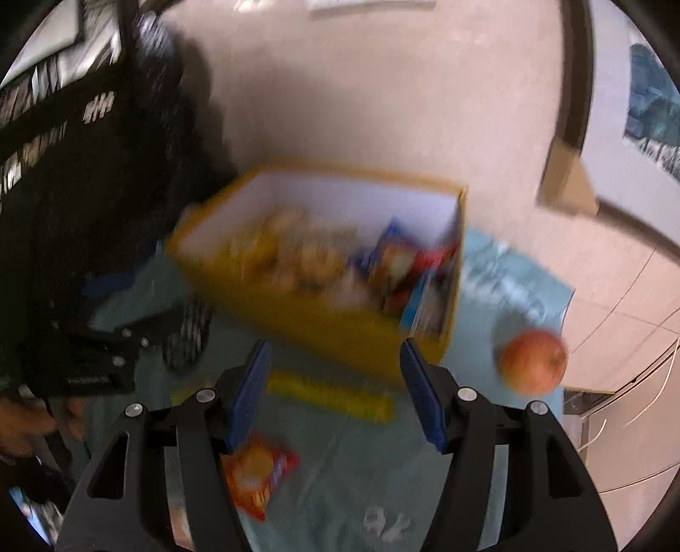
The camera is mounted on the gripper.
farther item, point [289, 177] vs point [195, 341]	point [289, 177]
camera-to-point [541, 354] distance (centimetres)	18.7
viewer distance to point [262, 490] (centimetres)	17.2
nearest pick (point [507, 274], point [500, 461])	point [500, 461]
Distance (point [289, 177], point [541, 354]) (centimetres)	42.1
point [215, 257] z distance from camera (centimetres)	35.5
